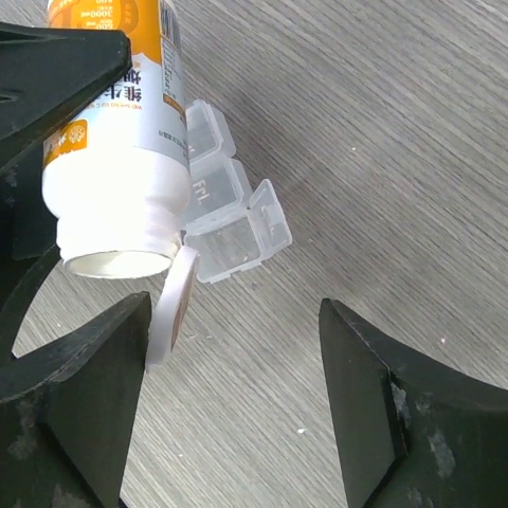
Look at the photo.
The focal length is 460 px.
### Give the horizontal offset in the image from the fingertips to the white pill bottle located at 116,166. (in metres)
Left by 0.034 metres

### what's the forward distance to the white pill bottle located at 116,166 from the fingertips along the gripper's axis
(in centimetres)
2.6 centimetres

